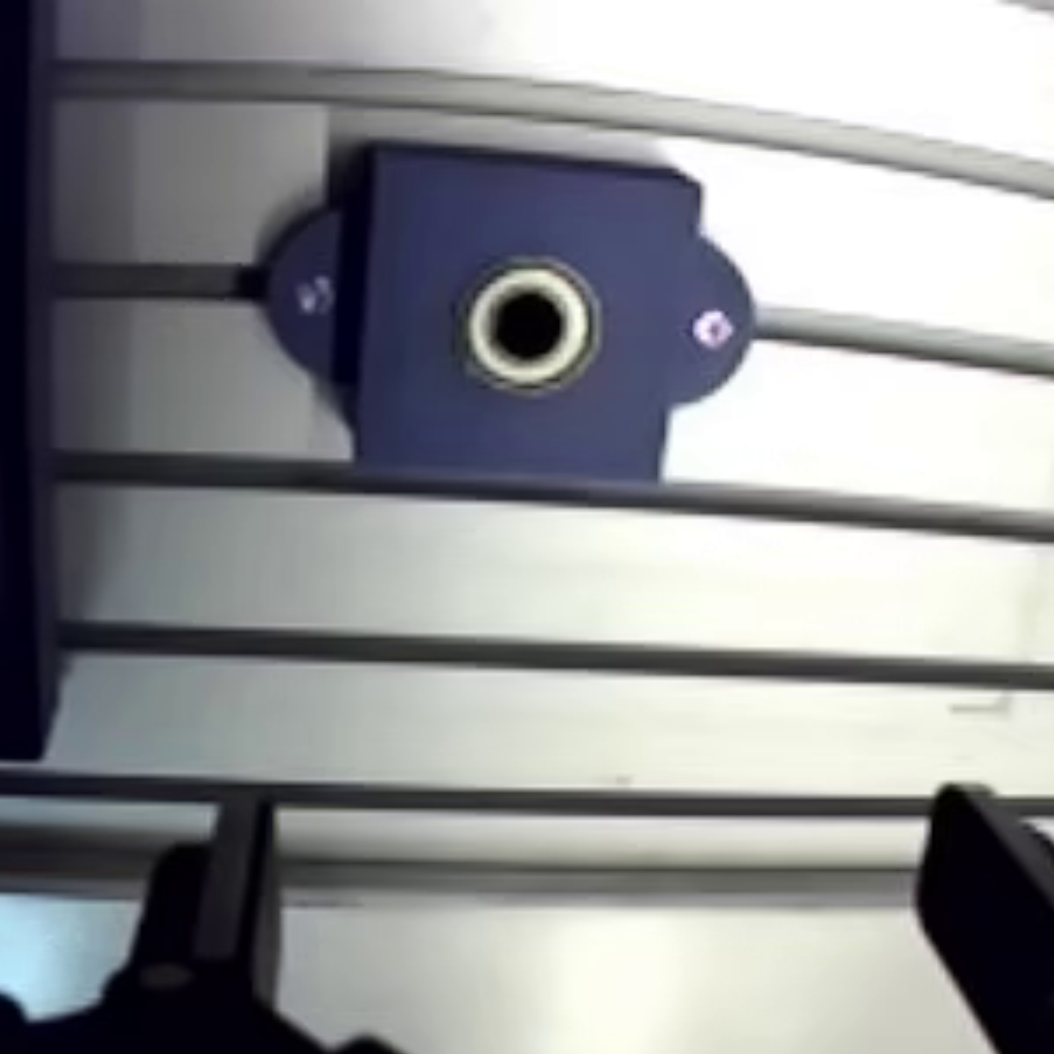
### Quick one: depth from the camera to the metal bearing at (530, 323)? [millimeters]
298 millimeters

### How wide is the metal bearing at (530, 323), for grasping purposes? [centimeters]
3.1 centimeters

